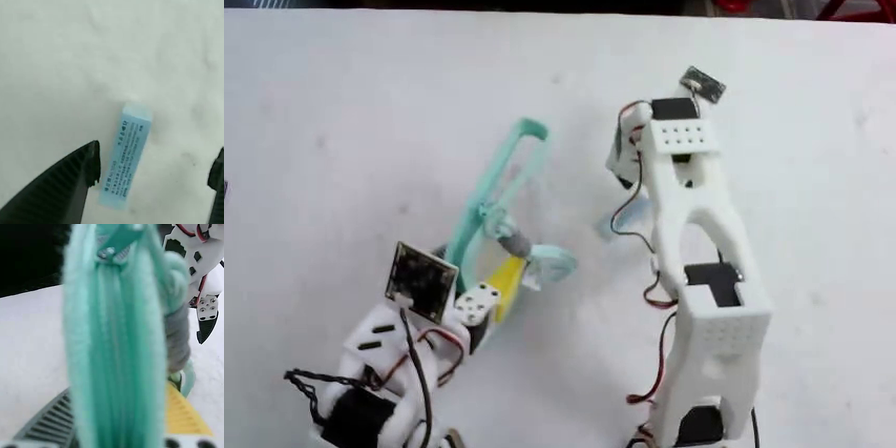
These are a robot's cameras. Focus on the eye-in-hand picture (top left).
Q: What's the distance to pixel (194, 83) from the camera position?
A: Roughly 6.0 inches.
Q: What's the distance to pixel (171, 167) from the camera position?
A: Roughly 6.6 inches.
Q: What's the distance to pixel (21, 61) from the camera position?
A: Roughly 6.6 inches.
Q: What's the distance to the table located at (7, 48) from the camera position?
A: Roughly 6.5 inches.
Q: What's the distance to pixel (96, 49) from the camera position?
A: Roughly 6.2 inches.
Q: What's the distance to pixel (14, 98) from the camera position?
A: Roughly 6.8 inches.
